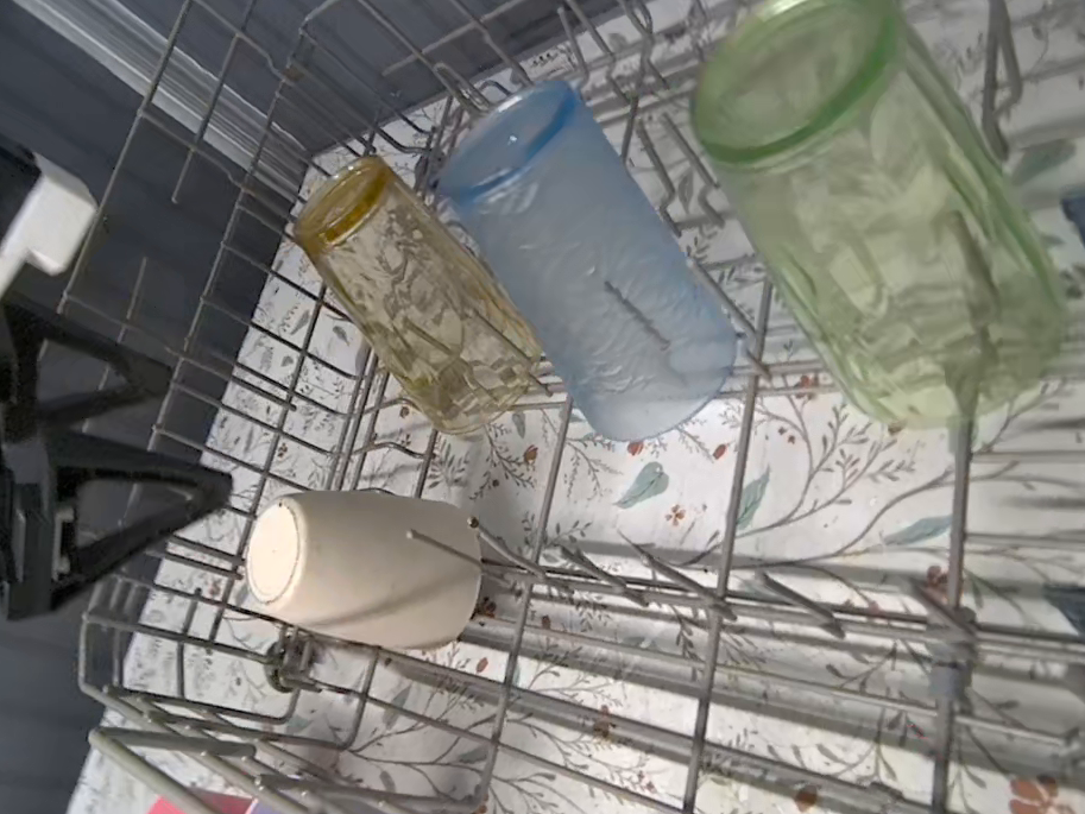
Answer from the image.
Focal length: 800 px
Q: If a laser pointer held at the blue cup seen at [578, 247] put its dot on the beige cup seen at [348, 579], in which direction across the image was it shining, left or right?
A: left
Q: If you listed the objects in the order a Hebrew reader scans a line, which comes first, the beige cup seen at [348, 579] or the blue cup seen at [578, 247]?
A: the blue cup
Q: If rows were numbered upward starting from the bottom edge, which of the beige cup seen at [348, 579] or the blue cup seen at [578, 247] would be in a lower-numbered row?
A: the beige cup
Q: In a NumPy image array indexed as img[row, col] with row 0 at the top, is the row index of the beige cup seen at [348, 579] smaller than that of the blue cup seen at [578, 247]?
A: no
